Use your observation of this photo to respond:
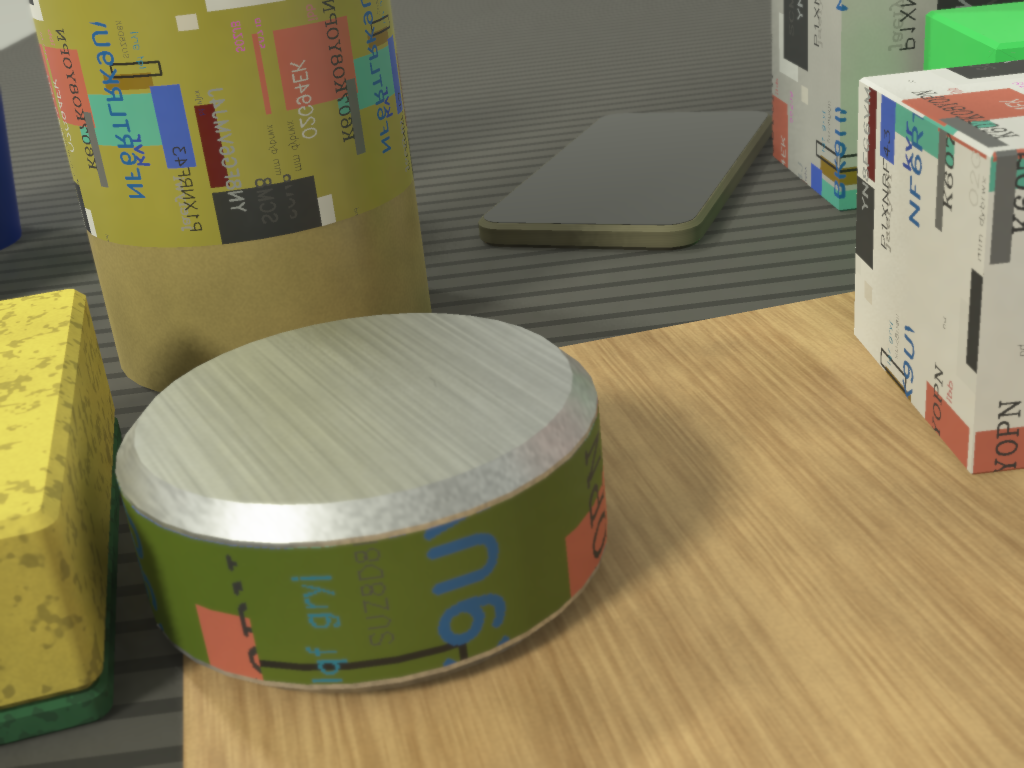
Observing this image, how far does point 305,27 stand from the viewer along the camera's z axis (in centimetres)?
28.2

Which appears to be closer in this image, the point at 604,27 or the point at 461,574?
the point at 461,574

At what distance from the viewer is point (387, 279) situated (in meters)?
0.318

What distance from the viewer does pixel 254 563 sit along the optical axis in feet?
0.603

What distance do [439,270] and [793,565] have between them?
19.4 cm

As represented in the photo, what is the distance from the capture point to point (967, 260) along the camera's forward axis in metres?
0.228

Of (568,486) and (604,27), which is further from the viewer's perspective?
(604,27)

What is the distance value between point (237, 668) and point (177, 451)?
3.7cm

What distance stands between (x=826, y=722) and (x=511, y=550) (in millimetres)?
53

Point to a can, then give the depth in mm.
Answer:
[367,500], 182 mm

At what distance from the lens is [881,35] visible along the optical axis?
375 mm

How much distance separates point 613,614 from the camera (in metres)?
0.209

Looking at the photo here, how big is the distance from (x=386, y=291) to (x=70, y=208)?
23.9cm

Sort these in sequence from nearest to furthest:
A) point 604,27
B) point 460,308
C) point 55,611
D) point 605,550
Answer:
point 55,611 < point 605,550 < point 460,308 < point 604,27

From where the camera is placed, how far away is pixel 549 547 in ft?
0.649

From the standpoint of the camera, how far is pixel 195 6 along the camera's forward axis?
271 millimetres

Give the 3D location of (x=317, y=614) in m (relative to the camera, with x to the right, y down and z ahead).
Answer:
(-0.029, 0.035, 0.186)

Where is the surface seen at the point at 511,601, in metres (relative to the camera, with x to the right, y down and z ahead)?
(0.000, 0.035, 0.195)
